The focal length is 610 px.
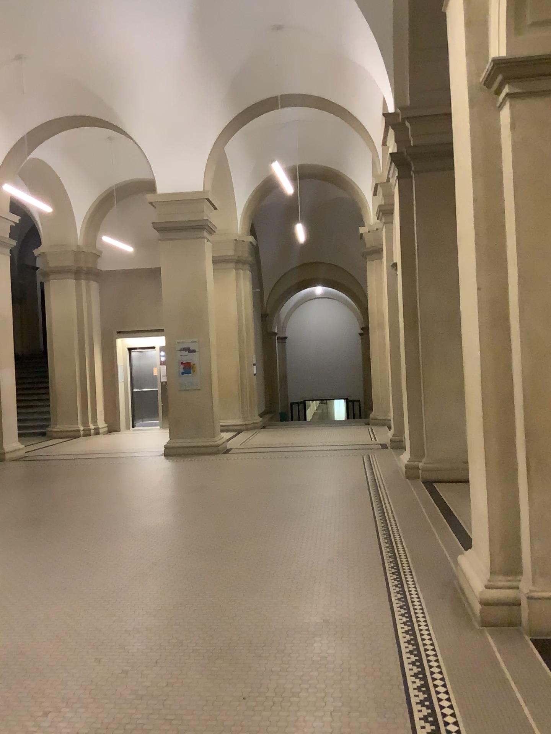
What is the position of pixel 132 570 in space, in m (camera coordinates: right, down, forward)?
(-1.09, 1.62, 4.66)

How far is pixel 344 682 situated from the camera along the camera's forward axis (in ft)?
9.67

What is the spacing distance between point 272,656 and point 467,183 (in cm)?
293

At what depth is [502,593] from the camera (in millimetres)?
3527

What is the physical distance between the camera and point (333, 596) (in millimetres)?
3986

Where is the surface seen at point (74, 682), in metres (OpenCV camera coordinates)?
(-1.00, 1.62, 3.06)

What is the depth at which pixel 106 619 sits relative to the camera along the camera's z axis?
12.5ft

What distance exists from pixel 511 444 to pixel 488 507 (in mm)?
401

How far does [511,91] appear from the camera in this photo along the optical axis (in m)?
3.44

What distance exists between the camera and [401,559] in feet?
15.0

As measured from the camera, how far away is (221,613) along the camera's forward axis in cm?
381

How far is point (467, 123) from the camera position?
3.68 metres

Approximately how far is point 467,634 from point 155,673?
5.61ft

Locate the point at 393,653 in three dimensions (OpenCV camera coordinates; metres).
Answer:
(0.62, 1.55, 3.19)

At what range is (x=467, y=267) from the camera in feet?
12.1
